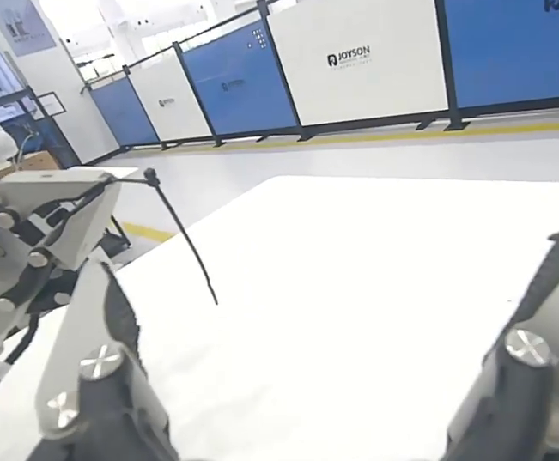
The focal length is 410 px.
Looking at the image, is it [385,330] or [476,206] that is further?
[476,206]

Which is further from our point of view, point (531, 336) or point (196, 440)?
point (196, 440)

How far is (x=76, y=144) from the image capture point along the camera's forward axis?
488.6 centimetres

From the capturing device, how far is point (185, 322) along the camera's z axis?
45.7 centimetres

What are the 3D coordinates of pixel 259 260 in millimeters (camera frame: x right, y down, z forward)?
(-17, 40, 520)

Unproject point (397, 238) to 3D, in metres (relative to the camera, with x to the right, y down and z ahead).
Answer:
(0.148, 0.009, 0.449)

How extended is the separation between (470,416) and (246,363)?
310mm

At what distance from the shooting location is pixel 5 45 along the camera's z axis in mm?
4552

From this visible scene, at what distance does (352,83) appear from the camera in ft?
9.048

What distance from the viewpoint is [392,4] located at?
2.297m

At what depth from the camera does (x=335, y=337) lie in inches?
13.66

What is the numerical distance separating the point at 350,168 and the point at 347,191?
186.7 centimetres

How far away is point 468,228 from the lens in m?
0.412

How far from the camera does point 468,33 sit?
2.089 meters

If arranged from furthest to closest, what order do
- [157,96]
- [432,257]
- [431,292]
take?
[157,96], [432,257], [431,292]

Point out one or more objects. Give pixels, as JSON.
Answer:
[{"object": "tie", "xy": [185, 239]}]

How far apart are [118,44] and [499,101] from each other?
15.838 feet

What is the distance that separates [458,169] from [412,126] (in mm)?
834
